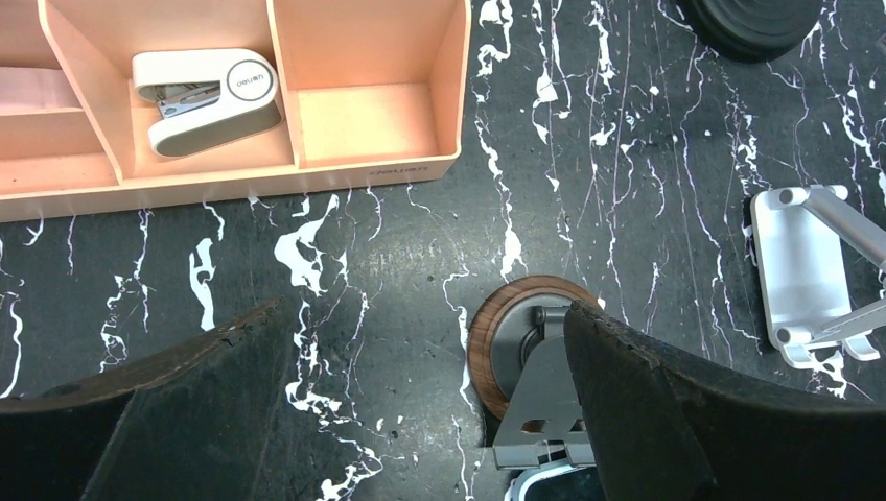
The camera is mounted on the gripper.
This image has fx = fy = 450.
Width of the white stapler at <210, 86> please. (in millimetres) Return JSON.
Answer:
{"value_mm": 57}
